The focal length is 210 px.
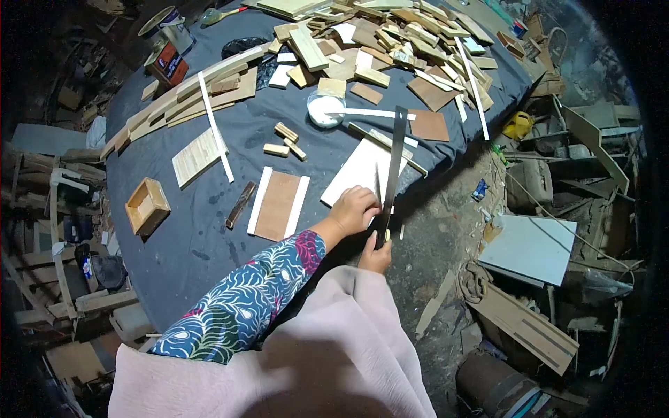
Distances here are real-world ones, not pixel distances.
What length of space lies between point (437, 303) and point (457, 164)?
0.917 m

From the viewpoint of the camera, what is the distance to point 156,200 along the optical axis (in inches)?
16.74

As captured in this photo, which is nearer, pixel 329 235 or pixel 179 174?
pixel 329 235

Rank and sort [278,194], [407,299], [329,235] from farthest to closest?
1. [407,299]
2. [278,194]
3. [329,235]

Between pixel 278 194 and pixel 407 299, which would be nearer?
pixel 278 194

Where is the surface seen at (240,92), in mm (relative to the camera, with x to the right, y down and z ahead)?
(-242, -335, 502)

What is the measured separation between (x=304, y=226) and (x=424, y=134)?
372 millimetres

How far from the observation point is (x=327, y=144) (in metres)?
0.486

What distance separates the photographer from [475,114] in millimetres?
492

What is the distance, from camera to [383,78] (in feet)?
1.606

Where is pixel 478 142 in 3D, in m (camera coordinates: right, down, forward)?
(1.117, -0.503, 1.223)

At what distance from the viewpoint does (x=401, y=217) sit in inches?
47.51

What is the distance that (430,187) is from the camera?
47.98 inches

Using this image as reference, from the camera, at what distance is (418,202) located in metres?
1.223

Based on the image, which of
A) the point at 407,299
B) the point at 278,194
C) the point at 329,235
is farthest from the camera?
the point at 407,299

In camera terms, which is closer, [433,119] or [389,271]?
[433,119]

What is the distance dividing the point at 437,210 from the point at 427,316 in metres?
0.678

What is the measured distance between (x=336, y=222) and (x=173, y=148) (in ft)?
1.705

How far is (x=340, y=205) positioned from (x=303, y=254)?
0.133 meters

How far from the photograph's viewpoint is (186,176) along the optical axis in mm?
471

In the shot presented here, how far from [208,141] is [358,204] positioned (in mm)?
414

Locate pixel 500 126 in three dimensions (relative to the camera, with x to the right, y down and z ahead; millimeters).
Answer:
(1429, -695, 1216)

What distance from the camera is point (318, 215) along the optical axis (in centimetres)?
46.8
